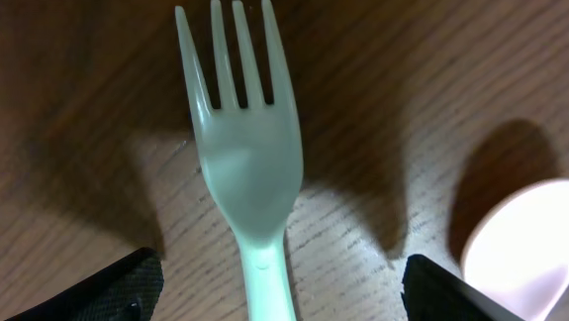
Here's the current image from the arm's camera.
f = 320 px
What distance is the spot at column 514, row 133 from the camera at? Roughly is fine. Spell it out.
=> eight centimetres
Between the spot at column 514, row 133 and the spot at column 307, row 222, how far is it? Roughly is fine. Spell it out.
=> six centimetres
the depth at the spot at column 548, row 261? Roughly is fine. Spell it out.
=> nine centimetres
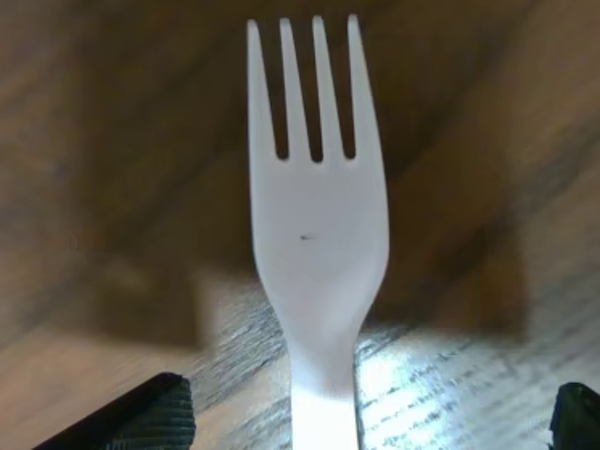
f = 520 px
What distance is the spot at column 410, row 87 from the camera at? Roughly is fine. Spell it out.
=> nine centimetres
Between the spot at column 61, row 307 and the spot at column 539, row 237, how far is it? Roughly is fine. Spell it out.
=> ten centimetres
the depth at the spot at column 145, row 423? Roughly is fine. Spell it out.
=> nine centimetres
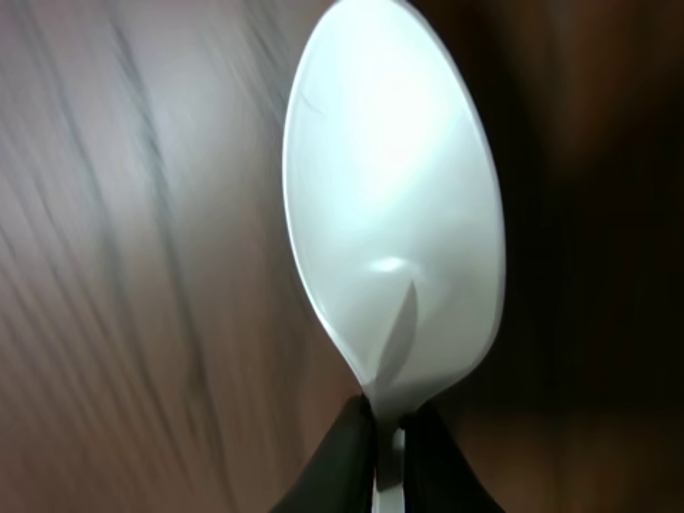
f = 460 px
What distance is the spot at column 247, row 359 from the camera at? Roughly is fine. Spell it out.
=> eleven centimetres
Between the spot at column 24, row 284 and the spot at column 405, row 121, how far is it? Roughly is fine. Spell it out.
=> nine centimetres
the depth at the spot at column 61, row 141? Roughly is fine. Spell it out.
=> nine centimetres
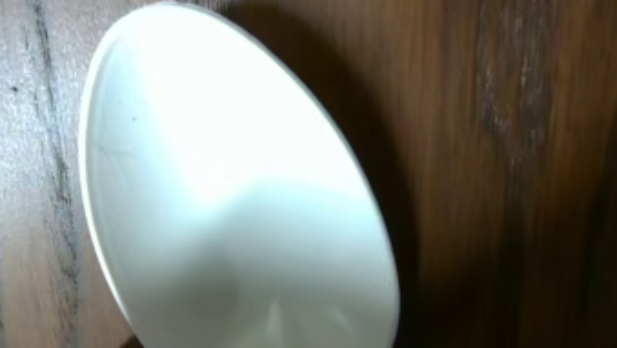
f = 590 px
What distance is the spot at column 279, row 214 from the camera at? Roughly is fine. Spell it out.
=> eight centimetres
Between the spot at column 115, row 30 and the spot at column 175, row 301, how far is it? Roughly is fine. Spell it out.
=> four centimetres
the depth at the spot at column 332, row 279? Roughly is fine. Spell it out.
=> nine centimetres
